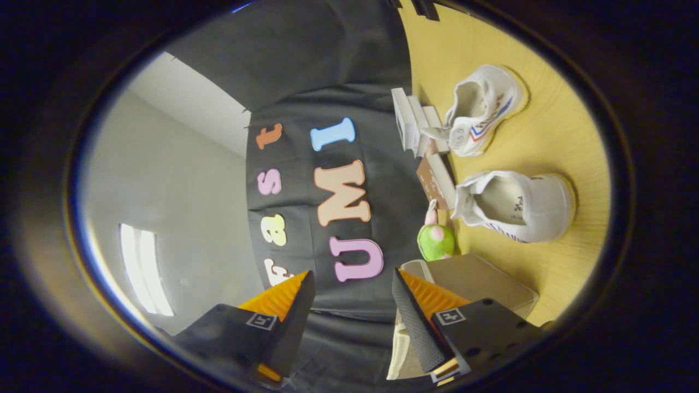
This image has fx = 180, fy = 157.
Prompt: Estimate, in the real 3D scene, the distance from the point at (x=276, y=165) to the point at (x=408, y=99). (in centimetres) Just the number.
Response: 100.4

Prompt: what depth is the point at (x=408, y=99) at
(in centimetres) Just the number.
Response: 46.8

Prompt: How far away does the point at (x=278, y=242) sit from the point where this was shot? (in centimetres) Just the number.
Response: 115.4

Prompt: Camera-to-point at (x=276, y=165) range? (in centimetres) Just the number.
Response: 115.9

